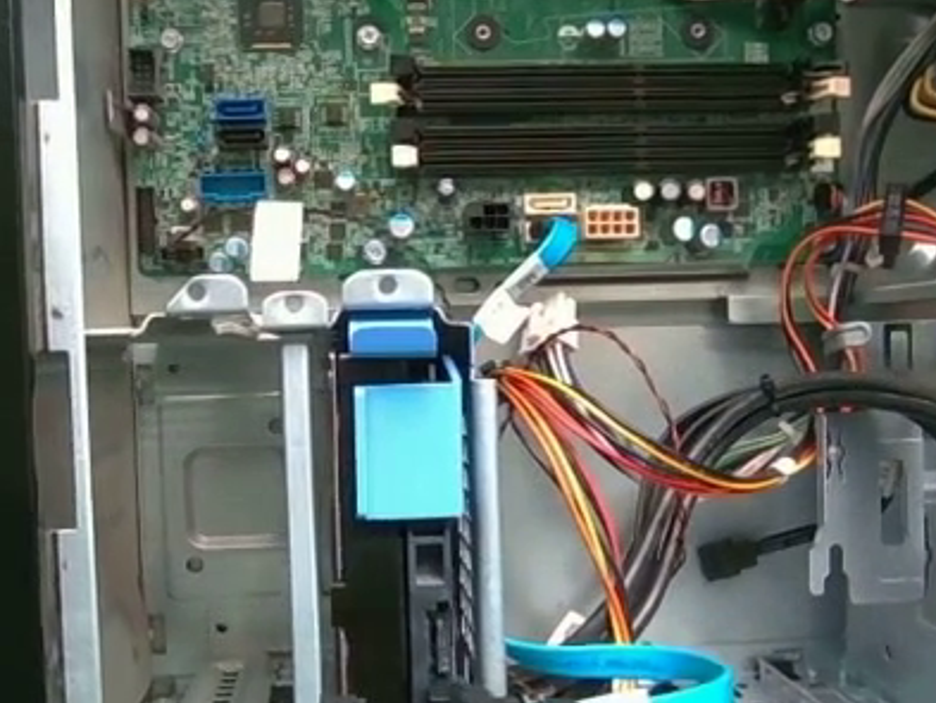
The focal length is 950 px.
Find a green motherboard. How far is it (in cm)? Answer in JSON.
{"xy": [408, 25], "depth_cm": 31.8}
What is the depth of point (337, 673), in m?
0.19
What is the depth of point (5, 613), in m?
0.16
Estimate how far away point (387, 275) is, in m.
0.18
